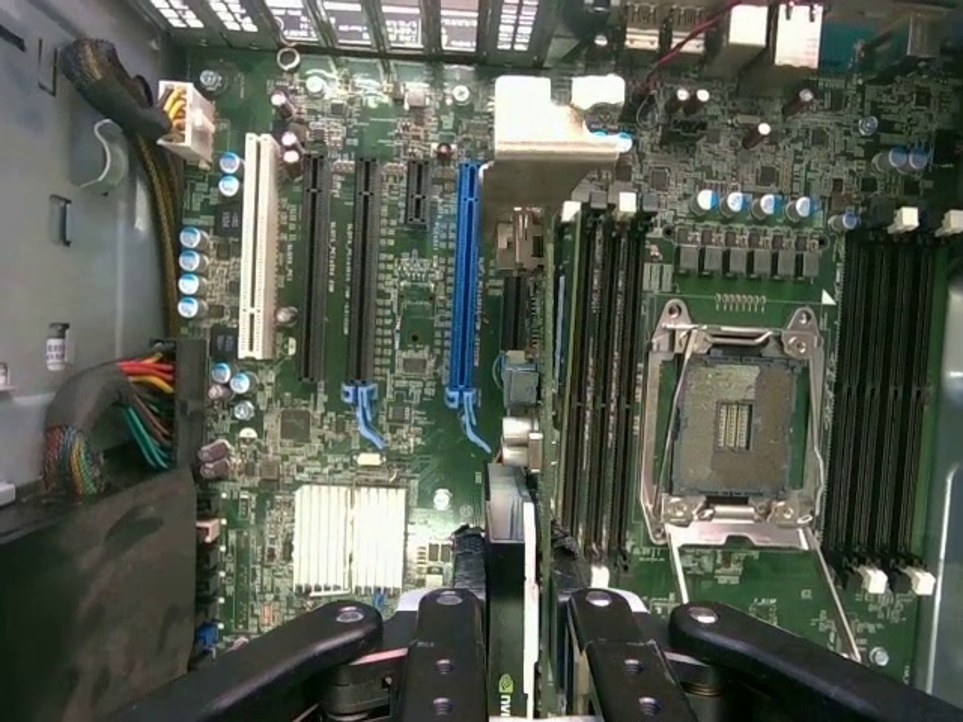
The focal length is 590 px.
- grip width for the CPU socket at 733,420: 75mm
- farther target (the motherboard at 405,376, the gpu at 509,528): the motherboard
